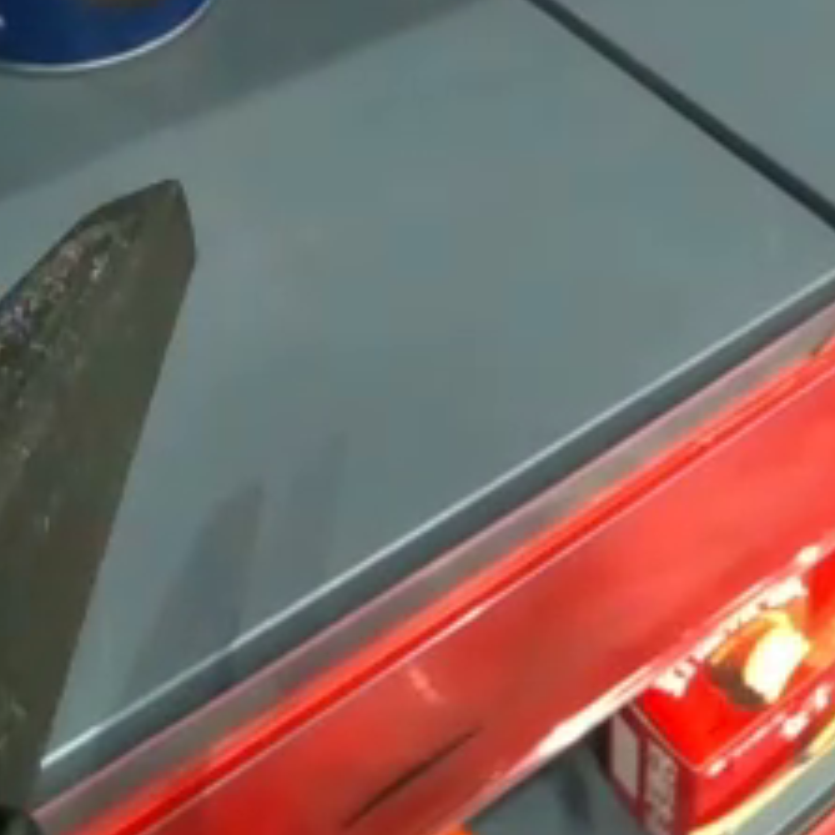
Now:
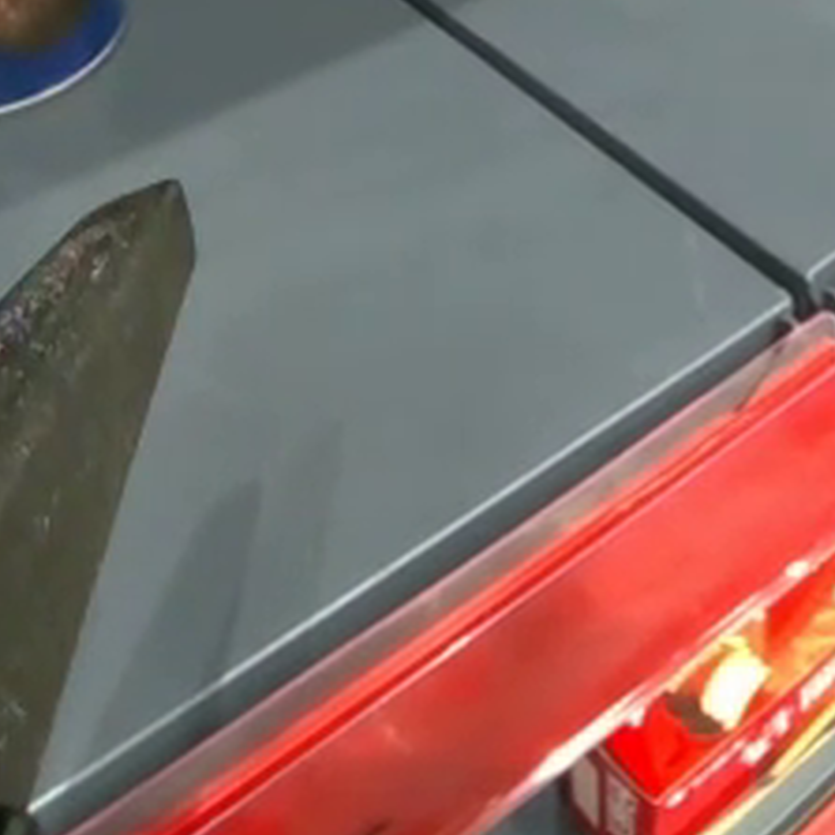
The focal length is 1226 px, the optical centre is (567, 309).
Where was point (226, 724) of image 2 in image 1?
[328, 628]
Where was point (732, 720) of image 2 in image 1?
[773, 693]
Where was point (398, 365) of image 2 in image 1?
[487, 305]
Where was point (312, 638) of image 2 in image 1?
[409, 552]
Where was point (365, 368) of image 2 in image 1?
[455, 307]
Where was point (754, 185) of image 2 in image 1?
[826, 147]
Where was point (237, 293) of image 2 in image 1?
[332, 236]
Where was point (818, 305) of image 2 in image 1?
out of view
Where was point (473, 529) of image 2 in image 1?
[560, 458]
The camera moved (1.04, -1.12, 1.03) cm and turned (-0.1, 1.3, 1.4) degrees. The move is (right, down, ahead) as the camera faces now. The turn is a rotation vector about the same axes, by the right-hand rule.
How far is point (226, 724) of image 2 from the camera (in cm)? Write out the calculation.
Same point in image 1: (328, 628)
Lens distortion: small
With the camera's turn undone = (328, 628) rotated by (0.1, -1.3, -1.4) degrees = (307, 633)
Shift in y = 633 - 724 = -91 px
Pixels from centre = 633 - 309 = 324 px
Depth = (focal length * move down - pixels from centre * move ahead) / shift = (1226 * (-1.12) - 324 * 1.03) / (-91) = (-1373.12 - 333.72) / (-91) = -1706.84 / (-91) = 18.8 cm
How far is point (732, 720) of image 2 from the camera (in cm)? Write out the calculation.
Same point in image 1: (773, 693)
Lens distortion: small
With the camera's turn undone = (773, 693) rotated by (0.1, -1.3, -1.4) degrees = (754, 684)
Shift in y = 684 - 720 = -36 px
Pixels from centre = 684 - 309 = 375 px
Depth = (focal length * move down - pixels from centre * move ahead) / shift = (1226 * (-1.12) - 375 * 1.03) / (-36) = (-1373.12 - 386.25) / (-36) = -1759.37 / (-36) = 48.9 cm
